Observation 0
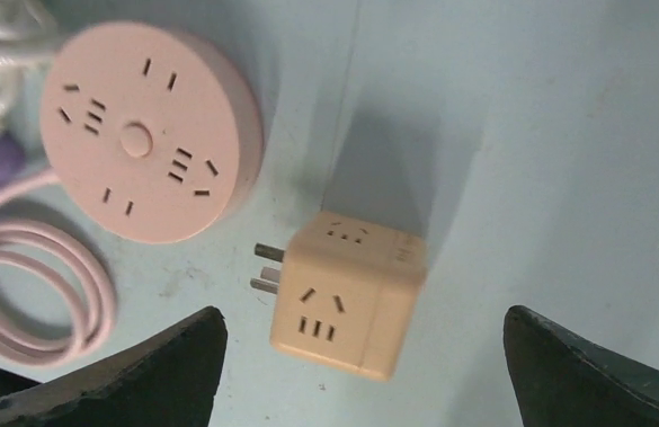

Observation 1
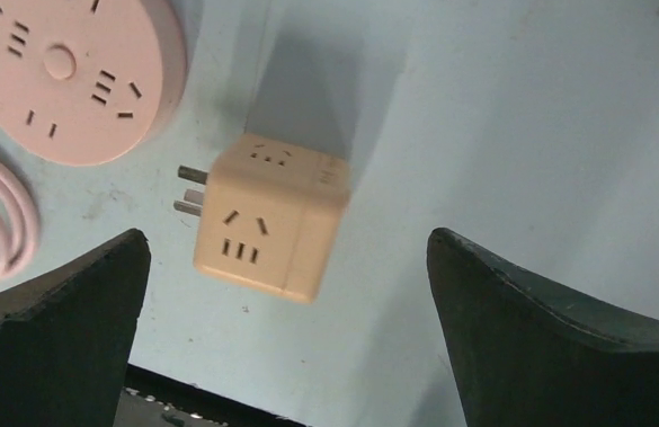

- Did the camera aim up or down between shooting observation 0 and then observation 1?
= down
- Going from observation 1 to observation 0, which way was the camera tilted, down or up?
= up
